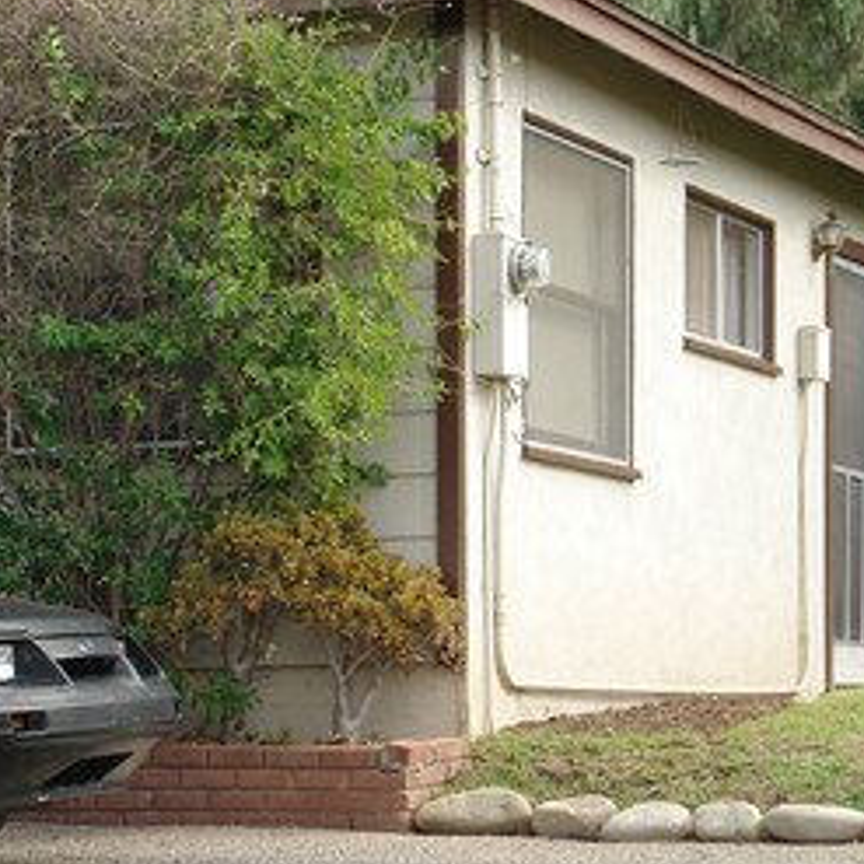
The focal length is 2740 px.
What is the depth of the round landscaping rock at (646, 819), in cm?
1013.3
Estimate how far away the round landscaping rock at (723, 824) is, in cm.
1001.6
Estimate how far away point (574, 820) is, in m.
10.352
